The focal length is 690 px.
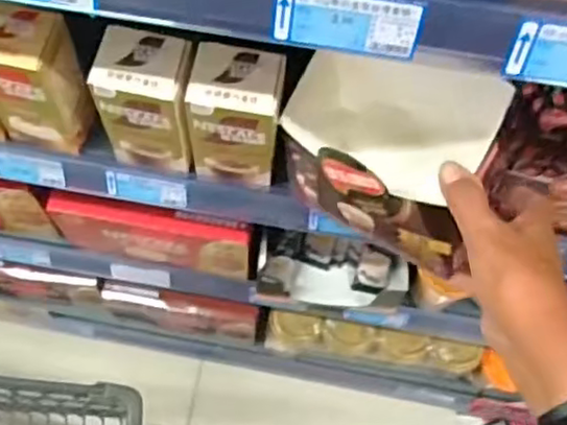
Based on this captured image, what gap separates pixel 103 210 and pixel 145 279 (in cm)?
20.4

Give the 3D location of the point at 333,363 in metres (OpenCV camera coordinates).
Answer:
(0.080, 0.257, 1.160)

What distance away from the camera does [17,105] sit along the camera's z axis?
23.18 inches

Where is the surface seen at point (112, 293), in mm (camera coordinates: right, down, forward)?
(-270, 128, 1052)

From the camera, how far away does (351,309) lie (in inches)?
36.86

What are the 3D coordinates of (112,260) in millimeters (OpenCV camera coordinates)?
(-239, 67, 934)

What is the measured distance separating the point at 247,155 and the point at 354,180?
0.111 m

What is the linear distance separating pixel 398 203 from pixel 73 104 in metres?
0.310

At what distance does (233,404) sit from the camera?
1322mm

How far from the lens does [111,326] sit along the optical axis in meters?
1.184

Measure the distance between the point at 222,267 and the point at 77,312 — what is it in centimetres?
38.7

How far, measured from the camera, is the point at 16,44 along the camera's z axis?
540 millimetres

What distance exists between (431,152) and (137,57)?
0.924ft

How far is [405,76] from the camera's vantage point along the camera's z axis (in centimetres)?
59.9

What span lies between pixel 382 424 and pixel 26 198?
0.822 metres

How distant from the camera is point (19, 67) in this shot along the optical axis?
535 mm

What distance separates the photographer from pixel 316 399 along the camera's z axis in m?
1.340

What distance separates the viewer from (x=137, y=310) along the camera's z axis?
1.090 meters
